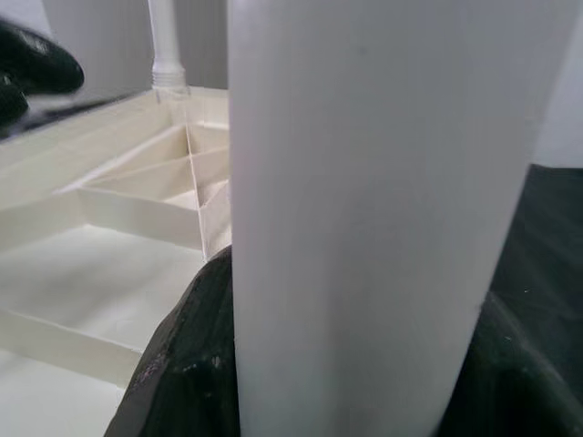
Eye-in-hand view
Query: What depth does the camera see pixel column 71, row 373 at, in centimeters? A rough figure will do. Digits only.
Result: 18
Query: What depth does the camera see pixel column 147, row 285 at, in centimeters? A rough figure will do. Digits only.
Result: 23
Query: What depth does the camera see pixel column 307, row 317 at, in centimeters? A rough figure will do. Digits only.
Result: 5
